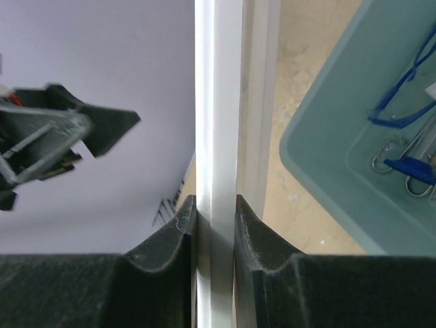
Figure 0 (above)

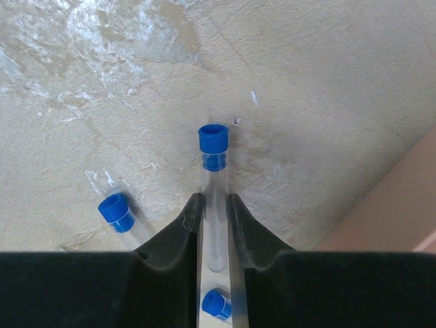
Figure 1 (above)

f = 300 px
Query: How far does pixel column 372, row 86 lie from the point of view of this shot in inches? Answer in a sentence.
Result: Pixel column 372, row 86 lies at roughly 5.2 in from the camera.
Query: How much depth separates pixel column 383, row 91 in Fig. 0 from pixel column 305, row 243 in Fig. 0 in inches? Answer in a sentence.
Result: Behind pixel column 383, row 91 in Fig. 0, at a greater camera distance, sits pixel column 305, row 243 in Fig. 0, by 5.1 in.
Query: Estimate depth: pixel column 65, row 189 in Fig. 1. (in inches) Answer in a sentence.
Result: The distance between the camera and pixel column 65, row 189 in Fig. 1 comes out to 5.8 in.
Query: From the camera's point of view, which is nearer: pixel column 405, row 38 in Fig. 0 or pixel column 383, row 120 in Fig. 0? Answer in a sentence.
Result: Depth-wise, of pixel column 405, row 38 in Fig. 0 and pixel column 383, row 120 in Fig. 0, the nearer is pixel column 405, row 38 in Fig. 0.
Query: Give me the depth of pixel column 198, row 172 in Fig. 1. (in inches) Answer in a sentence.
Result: The z-distance from the camera to pixel column 198, row 172 in Fig. 1 is 5.8 in.
